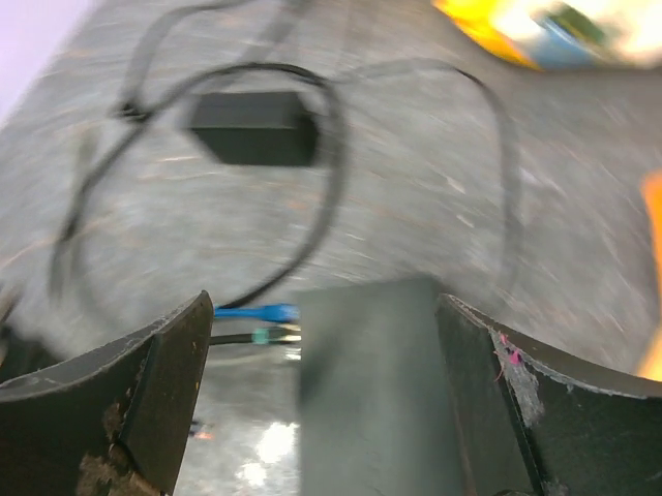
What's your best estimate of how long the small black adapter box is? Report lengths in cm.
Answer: About 10.7 centimeters.
